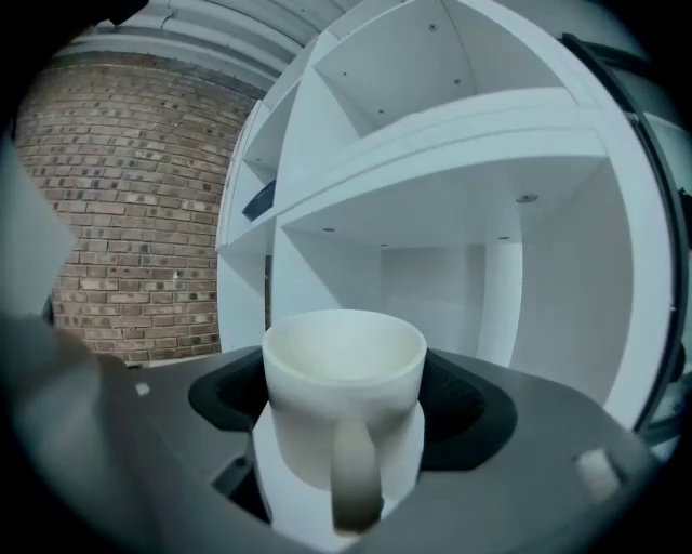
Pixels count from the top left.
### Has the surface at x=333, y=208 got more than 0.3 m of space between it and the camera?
no

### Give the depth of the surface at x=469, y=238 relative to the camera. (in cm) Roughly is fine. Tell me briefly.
The camera sees the surface at x=469, y=238 at a depth of 20 cm.

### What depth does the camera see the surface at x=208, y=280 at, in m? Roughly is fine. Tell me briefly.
Looking through the camera, the surface at x=208, y=280 is about 0.72 m away.

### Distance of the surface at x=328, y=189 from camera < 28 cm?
yes

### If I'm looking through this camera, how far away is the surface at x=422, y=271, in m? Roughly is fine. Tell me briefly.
The distance between the lens and the surface at x=422, y=271 is 0.38 m.

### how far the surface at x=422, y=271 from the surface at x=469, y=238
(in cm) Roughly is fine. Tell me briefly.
distance from the surface at x=422, y=271 to the surface at x=469, y=238 is roughly 18 cm

